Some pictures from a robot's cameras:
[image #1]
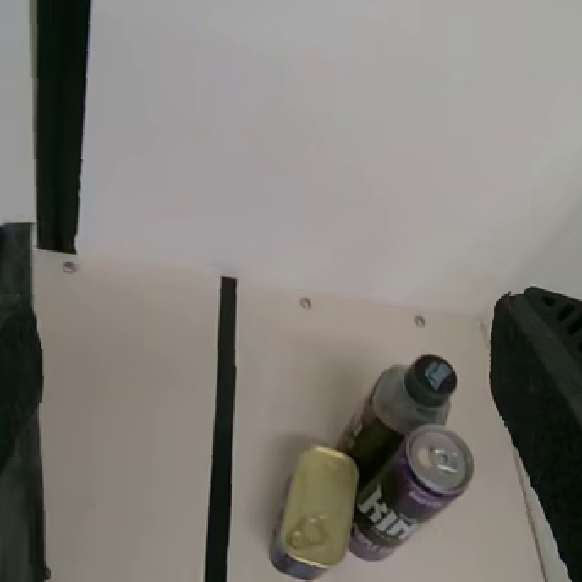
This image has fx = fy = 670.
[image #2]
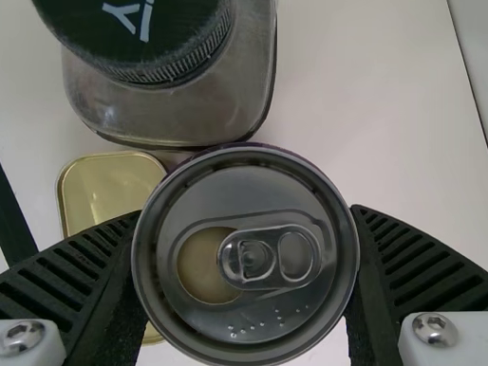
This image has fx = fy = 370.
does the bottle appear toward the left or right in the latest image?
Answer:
Left.
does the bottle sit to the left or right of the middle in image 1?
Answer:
Right.
